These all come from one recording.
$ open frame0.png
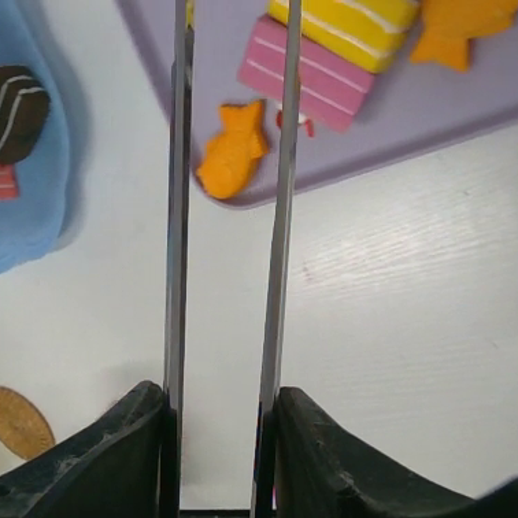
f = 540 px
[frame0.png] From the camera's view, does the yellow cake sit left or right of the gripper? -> Right
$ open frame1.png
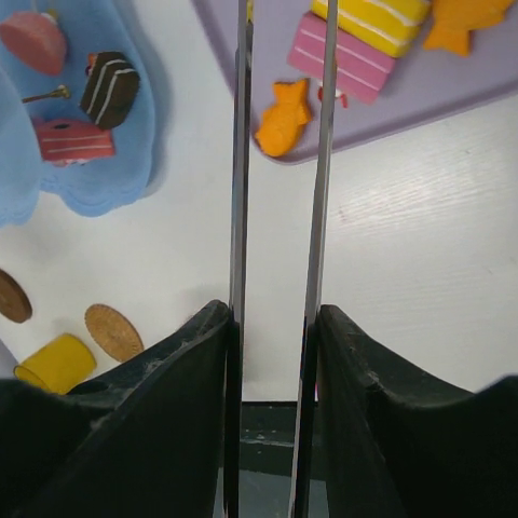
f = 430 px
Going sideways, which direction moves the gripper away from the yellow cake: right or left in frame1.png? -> Left
